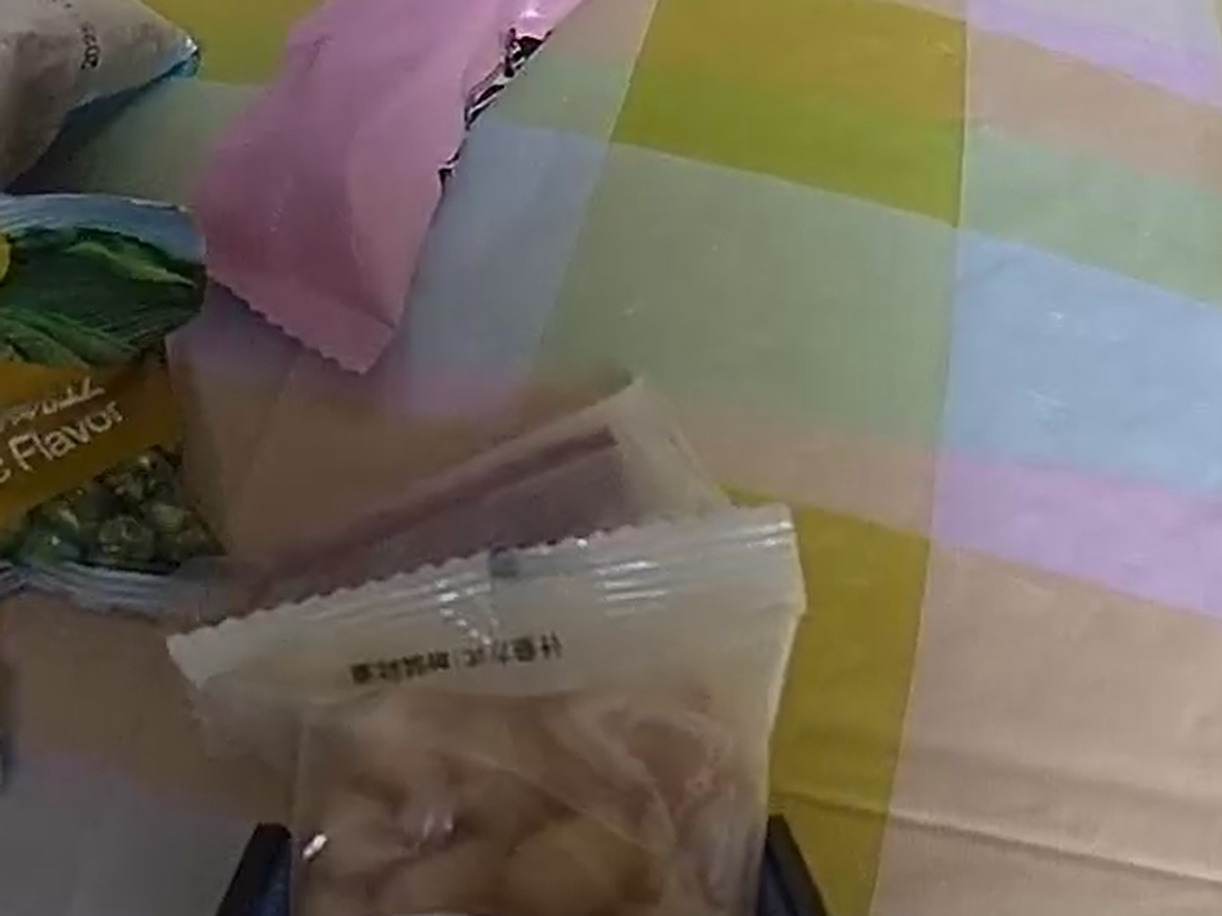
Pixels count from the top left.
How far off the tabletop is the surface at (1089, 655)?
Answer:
0.000 m
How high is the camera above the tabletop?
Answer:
0.130 m
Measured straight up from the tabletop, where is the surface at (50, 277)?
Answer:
0.031 m
